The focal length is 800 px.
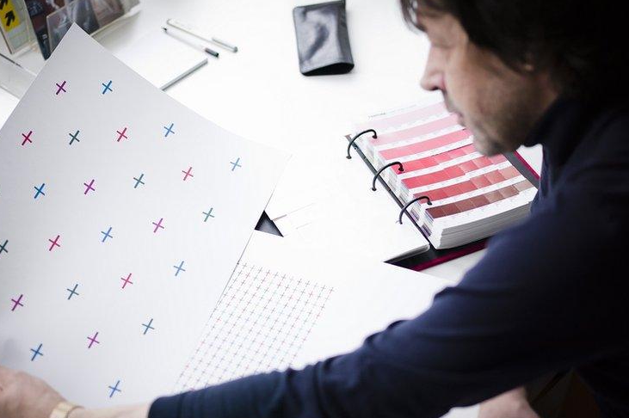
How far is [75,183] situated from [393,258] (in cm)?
43

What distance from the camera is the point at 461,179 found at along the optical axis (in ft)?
3.83

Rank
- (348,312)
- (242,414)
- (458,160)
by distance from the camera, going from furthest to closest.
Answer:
(458,160), (348,312), (242,414)

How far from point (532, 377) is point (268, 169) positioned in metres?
0.51

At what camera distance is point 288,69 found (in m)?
1.41

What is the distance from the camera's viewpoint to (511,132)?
0.89 metres

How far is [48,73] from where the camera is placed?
1.01 m

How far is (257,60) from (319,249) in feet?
1.57

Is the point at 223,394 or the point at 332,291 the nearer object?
the point at 223,394

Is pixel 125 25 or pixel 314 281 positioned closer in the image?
pixel 314 281

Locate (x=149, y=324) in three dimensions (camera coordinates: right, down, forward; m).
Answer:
(-0.21, 0.14, 1.00)

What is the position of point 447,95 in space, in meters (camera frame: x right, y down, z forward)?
(0.15, -0.13, 0.91)

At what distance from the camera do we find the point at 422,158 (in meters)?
1.20

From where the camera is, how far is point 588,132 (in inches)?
32.5

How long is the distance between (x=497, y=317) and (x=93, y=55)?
63 cm

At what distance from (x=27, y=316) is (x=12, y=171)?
0.18 m

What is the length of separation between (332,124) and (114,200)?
0.41 m

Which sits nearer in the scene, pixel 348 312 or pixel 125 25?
pixel 348 312

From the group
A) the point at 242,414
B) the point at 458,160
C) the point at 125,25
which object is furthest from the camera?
the point at 125,25

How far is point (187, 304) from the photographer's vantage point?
3.35 feet

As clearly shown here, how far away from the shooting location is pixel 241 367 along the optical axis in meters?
0.96

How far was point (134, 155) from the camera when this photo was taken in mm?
1071

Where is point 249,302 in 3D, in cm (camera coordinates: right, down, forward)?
(-8, 12, 103)
